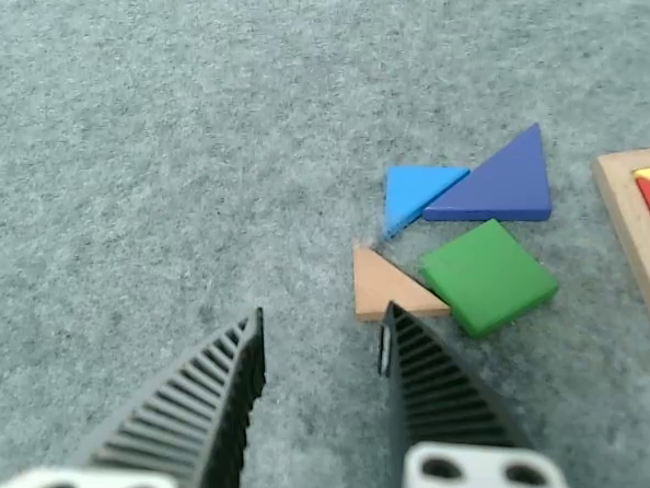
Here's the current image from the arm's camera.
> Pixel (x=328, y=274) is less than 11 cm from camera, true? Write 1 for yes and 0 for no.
0
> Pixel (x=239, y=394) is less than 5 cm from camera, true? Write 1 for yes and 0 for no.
0
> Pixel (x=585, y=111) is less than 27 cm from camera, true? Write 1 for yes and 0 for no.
1
